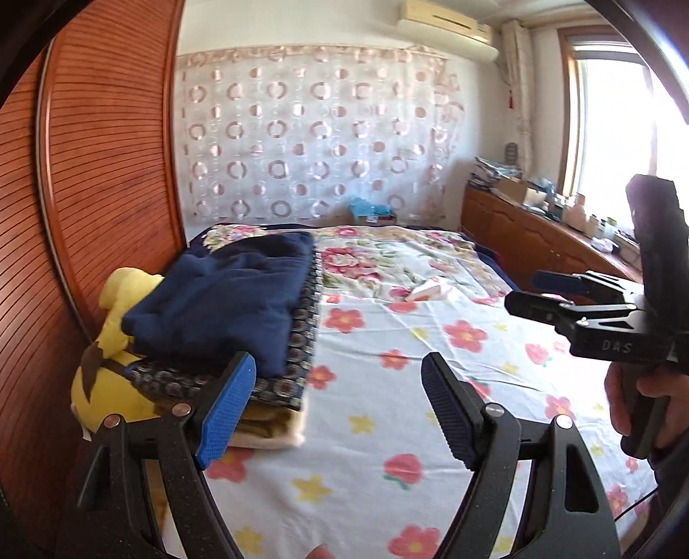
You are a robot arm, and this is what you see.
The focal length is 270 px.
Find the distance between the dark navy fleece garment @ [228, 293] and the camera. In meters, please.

approx. 0.211 meters

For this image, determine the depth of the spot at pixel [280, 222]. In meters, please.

approx. 2.008 meters

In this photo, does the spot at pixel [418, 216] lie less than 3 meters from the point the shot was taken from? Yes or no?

yes

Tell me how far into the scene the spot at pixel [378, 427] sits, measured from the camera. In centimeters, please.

approx. 21.3 centimeters

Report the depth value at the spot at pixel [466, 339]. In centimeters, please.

approx. 31.3 centimeters

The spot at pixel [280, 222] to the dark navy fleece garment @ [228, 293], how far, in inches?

approx. 75.1 inches

